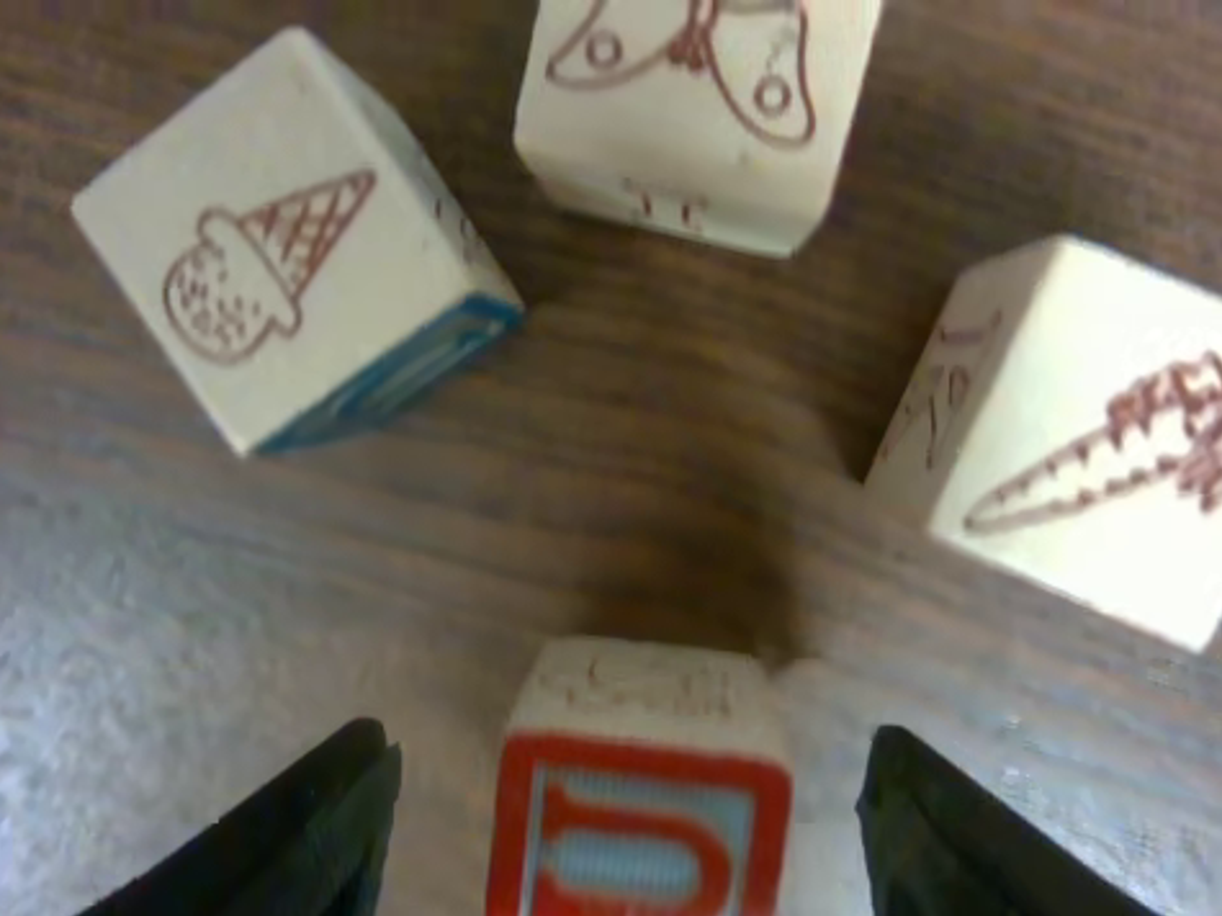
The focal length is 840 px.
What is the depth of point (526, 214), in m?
0.111
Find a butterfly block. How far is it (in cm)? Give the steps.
Location: (693, 93)
Opposite edges: (525, 67), (850, 134)
Span in pixels = sqrt((850 - 525)^2 + (134 - 67)^2) = 332 px
Physical span ≈ 3.2 cm
Depth = focal length * physical span / span in pixels = 840 * 3.2 / 332 = 8.1 cm
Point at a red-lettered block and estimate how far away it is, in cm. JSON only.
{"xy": [641, 798], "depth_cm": 8.4}
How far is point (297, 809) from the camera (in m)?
0.071
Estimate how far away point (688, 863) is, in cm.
8.5
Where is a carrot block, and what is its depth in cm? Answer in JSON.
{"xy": [1120, 423], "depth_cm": 7.9}
